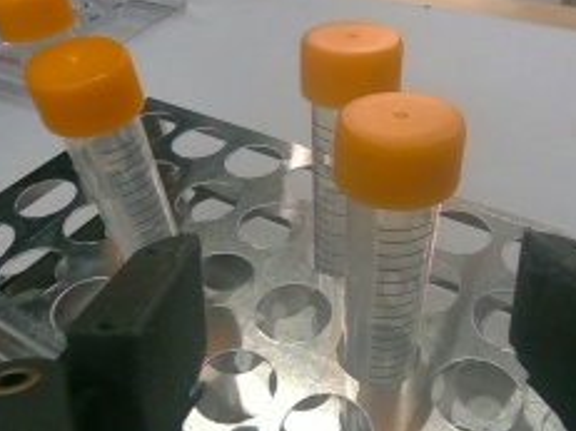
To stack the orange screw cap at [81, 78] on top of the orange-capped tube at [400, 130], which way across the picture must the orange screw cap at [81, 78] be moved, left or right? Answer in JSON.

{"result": "right"}

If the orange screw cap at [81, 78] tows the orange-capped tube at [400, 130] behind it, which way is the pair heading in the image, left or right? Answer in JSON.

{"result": "left"}

